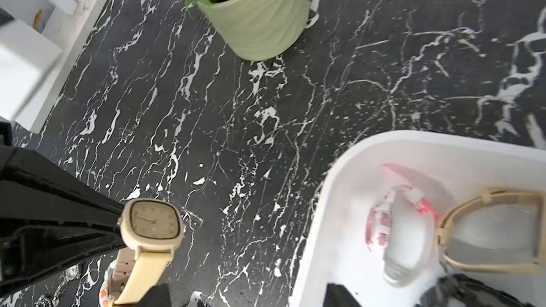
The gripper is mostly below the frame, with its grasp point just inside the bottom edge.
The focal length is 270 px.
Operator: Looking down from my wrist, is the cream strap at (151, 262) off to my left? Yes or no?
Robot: Yes.
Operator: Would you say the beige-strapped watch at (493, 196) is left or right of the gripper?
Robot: right
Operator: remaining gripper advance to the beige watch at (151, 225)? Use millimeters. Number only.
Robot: 58
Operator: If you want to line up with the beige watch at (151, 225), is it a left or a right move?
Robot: left
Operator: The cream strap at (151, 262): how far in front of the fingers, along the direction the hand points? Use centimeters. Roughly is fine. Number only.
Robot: 5
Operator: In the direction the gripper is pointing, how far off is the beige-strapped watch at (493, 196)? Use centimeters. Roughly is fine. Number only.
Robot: 9
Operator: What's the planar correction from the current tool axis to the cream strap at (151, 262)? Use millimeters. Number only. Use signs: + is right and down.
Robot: (-59, 36)
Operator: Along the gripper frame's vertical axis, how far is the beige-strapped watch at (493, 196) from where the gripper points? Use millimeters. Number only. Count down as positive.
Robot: 23
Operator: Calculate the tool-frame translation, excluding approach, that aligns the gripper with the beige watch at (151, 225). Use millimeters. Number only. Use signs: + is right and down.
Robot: (-61, 22)
